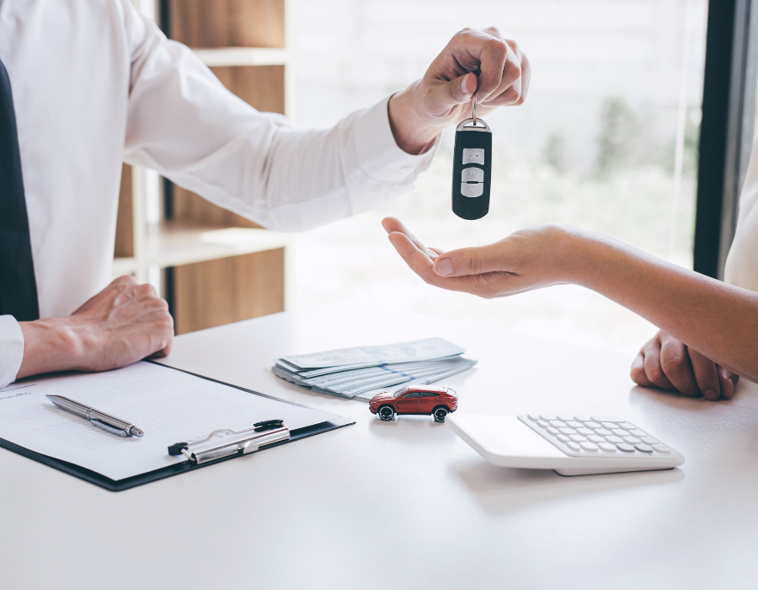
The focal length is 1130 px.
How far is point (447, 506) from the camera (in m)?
0.771
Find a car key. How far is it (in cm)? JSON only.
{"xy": [472, 167], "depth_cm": 98.1}
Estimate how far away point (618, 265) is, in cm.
94.0
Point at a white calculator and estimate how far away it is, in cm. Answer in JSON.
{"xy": [564, 442], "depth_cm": 83.5}
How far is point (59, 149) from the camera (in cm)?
123.1
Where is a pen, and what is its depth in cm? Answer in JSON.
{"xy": [97, 417], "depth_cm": 87.5}
